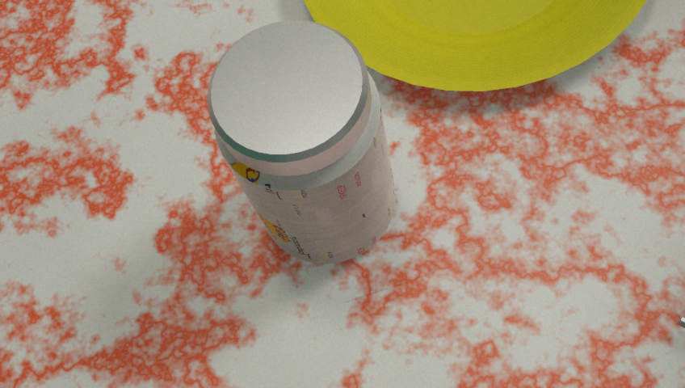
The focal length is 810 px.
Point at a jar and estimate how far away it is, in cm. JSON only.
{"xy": [305, 138], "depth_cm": 27.5}
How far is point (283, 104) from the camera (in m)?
0.281
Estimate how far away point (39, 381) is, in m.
0.366
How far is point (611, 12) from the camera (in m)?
0.388
